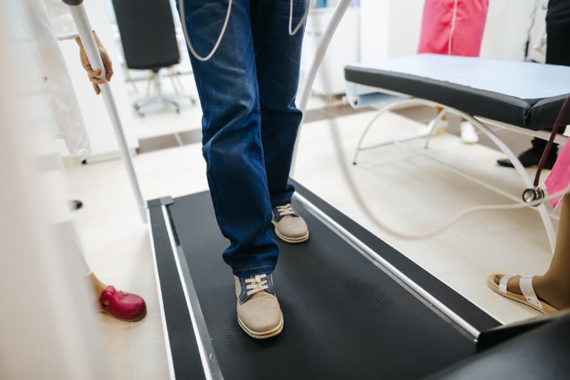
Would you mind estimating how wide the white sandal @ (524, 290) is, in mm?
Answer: It measures about 74 millimetres.
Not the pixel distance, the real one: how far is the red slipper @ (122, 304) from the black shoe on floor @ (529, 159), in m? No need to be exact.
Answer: It comes to 1.67 metres.
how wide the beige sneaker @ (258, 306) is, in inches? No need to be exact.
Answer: Looks like 4 inches.
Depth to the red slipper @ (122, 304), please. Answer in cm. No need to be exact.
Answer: It's about 141 centimetres away.
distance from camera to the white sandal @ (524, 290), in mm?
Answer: I'd estimate 1363 millimetres.
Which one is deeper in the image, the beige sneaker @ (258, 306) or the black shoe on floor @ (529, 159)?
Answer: The more distant is the black shoe on floor.
